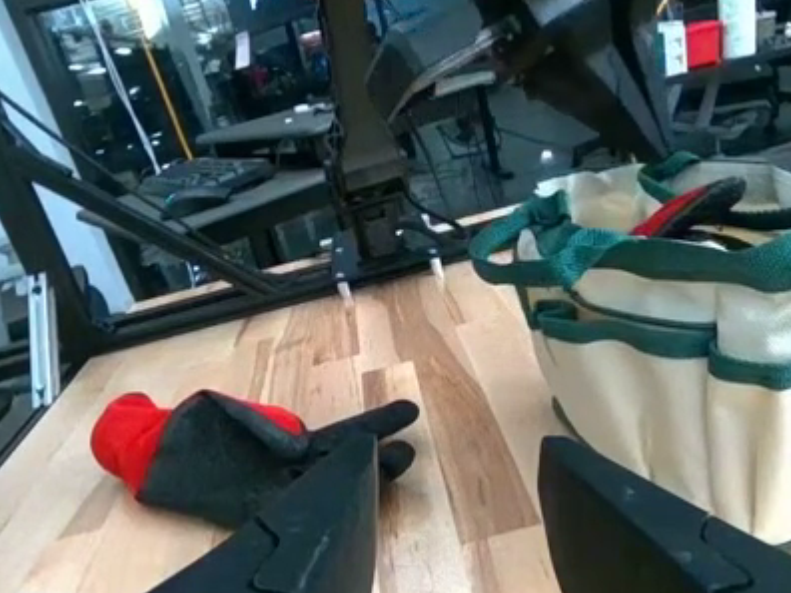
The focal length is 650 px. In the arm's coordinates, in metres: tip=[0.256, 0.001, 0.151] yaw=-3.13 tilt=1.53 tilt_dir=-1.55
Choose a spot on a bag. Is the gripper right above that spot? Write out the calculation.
Bag: pixel (712, 338)
Going straight down, the gripper lands: below the image
Error right in the image ≈ 0.092 m
Error up in the image ≈ 0.128 m
Image right, in the arm's axes = (cos(yaw), sin(yaw)) = (cos(-3.13), sin(-3.13)) = (-1.000, -0.012)
Image up, in the arm's axes = (-sin(yaw), cos(yaw)) = (0.012, -1.000)
Move = error right × image right + error up × image up = 0.092 × (-1.000, -0.012) + 0.128 × (0.012, -1.000) = (-0.090, -0.129) m
Target = tip + move = (0.256, 0.001) + (-0.090, -0.129) = (0.166, -0.128) m
Length of the move = √((-0.090)² + (-0.129)²) = 0.157 m
Lined up (within 0.02 m)? 0.157 ≥ 0.02, so no
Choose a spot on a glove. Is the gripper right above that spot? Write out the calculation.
Glove: pixel (206, 458)
Going straight down, the gripper lands: below the image
Error right in the image ≈ -0.177 m
Error up in the image ≈ 0.265 m
Image right, in the arm's axes = (cos(yaw), sin(yaw)) = (cos(-3.13), sin(-3.13)) = (-1.000, -0.012)
Image up, in the arm's axes = (-sin(yaw), cos(yaw)) = (0.012, -1.000)
Move = error right × image right + error up × image up = -0.177 × (-1.000, -0.012) + 0.265 × (0.012, -1.000) = (0.180, -0.263) m
Target = tip + move = (0.256, 0.001) + (0.180, -0.263) = (0.436, -0.262) m
Length of the move = √(0.180² + (-0.263)²) = 0.319 m
Lined up (within 0.02 m)? 0.319 ≥ 0.02, so no
